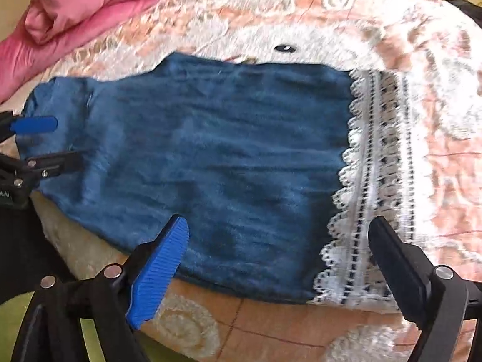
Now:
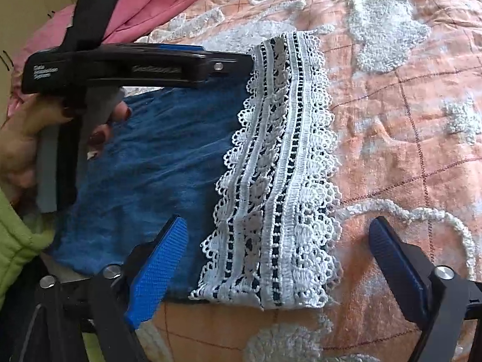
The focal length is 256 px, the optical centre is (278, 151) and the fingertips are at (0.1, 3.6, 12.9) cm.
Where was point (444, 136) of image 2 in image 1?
out of view
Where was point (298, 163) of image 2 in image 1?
[416, 202]
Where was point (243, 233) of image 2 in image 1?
[367, 249]
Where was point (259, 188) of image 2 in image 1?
[385, 214]
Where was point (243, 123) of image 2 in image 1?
[352, 144]
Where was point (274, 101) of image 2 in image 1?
[384, 134]
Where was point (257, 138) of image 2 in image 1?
[371, 164]
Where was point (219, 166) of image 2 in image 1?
[332, 179]
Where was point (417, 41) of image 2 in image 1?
[481, 119]
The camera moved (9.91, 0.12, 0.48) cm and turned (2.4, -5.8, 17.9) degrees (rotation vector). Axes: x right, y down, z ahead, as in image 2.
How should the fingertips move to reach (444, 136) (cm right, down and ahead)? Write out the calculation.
Match in image 1: out of view, so can't triangulate
Estimated depth ≈ 12.8 cm
Right of the camera ≈ 9.8 cm
Down from the camera ≈ -0.9 cm
Offset = (right, down, depth) - fingertips = (9.8, -0.9, 12.8) - (0.1, 3.6, 12.9) = (9.7, -4.5, -0.1) cm
Between the fingers? no
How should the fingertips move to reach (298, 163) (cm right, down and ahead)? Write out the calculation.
Match in image 1: (416, 202)
Lens distortion: too large to triangulate
Estimated depth ≈ 13.0 cm
Right of the camera = (x - centre x) · depth / focal length = (298 - 278) · 13.0 / 256 = 1.0 cm
Down from the camera = (y - centre y) · depth / focal length = (163 - 151) · 13.0 / 256 = 0.6 cm
Offset = (right, down, depth) - fingertips = (1.0, 0.6, 13.0) - (0.1, 3.6, 12.9) = (0.9, -3.0, 0.1) cm
Between the fingers? no
